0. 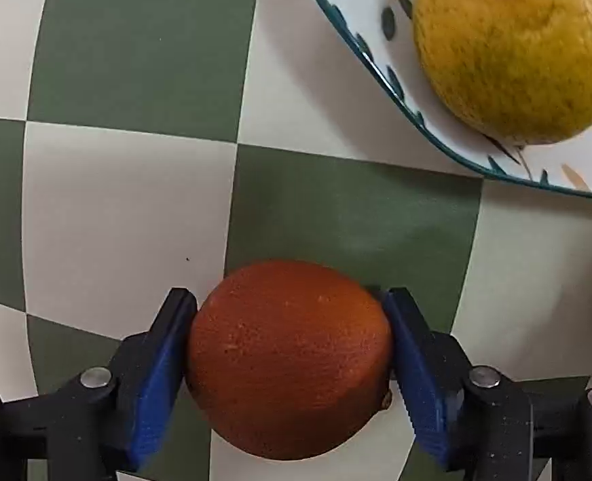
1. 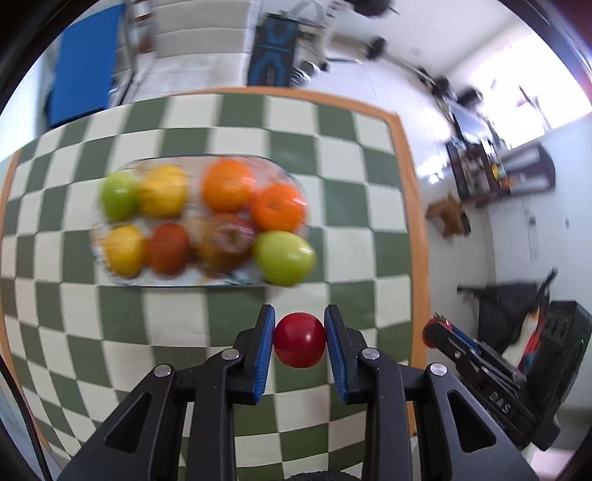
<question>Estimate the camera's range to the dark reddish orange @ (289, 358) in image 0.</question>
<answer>3.7 in</answer>
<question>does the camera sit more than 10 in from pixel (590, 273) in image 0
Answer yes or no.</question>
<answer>no</answer>
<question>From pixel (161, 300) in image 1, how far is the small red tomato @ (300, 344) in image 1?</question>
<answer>8.5 in</answer>
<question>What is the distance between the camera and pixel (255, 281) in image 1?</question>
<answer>9.8 in</answer>
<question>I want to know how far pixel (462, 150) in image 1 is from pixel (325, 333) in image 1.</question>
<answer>93.2 in</answer>
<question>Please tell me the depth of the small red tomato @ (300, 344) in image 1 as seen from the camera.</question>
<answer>4.2 in</answer>
